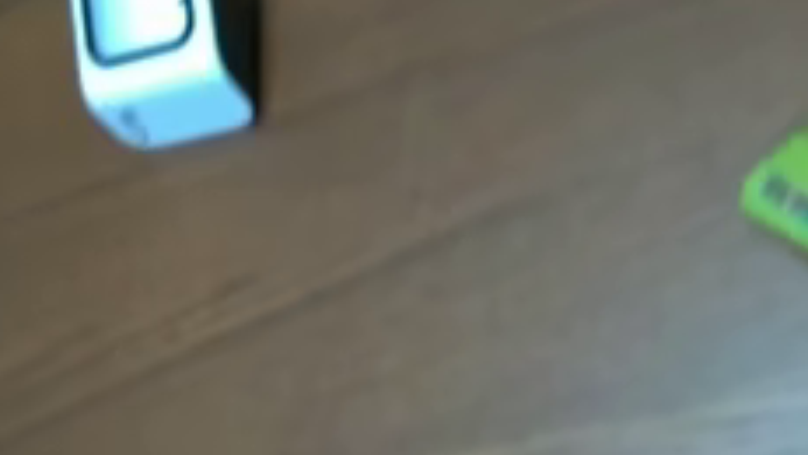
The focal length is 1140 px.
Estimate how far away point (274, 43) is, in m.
0.69
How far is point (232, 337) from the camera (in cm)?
60.9
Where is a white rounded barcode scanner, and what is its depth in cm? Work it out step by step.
Pixel: (166, 19)
Edges: (73, 29), (257, 10)
Size in the image = √((257 − 73)² + (29 − 10)²) = 185 px
True size ≈ 10.6 cm
Distance from the camera = focal length × true size ÷ size in the image = 1140 × 10.6 ÷ 185 = 65.3 cm
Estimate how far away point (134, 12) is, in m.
0.64
